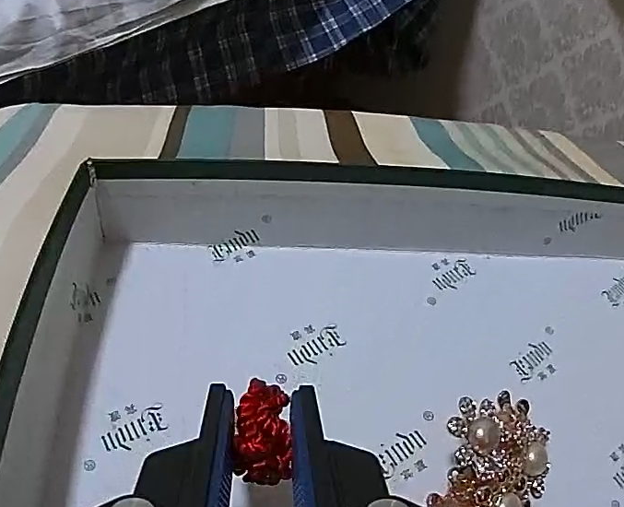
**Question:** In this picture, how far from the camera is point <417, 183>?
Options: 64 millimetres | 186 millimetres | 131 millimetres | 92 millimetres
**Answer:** 186 millimetres

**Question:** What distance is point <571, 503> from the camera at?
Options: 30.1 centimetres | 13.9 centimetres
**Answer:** 13.9 centimetres

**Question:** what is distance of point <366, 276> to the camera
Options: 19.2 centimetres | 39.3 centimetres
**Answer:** 19.2 centimetres

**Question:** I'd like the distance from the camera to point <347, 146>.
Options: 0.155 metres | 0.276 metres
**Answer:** 0.276 metres

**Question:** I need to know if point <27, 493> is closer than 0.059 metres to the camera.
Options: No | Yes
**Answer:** No

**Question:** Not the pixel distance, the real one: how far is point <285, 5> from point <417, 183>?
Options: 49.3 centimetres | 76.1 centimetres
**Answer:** 49.3 centimetres

